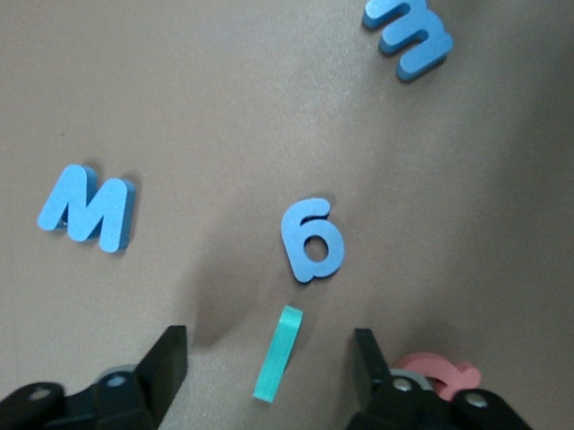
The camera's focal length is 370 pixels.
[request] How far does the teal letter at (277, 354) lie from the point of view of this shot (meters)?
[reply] 0.138 meters
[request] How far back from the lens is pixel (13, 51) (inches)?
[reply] 6.8 inches
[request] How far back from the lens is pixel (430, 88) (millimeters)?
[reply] 158 millimeters
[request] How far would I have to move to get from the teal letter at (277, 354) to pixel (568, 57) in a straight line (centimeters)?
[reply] 17.1 centimeters
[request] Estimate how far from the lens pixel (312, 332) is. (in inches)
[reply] 6.2 inches
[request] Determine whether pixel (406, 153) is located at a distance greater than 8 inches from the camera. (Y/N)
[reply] N
